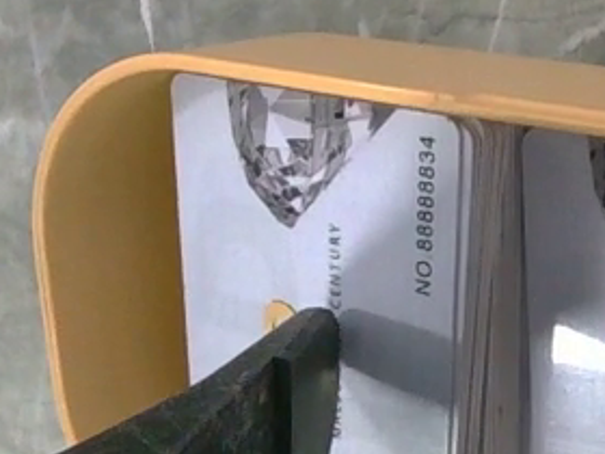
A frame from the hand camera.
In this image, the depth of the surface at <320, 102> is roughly 0.143 meters.
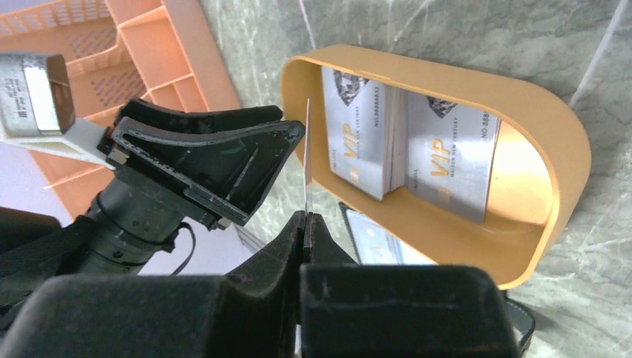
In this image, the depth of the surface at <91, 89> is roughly 0.592 meters.
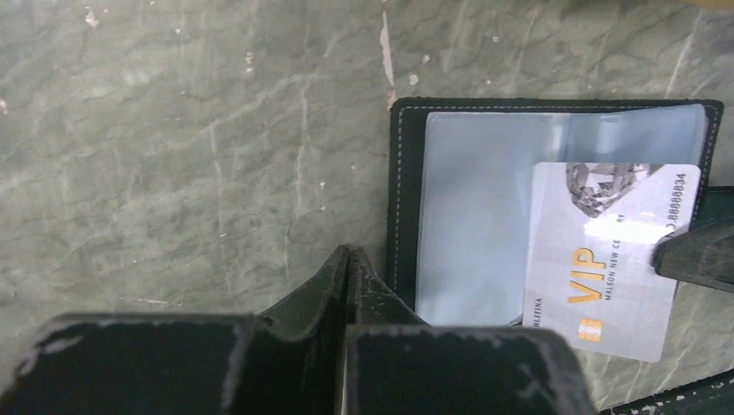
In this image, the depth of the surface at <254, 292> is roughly 0.149 meters.
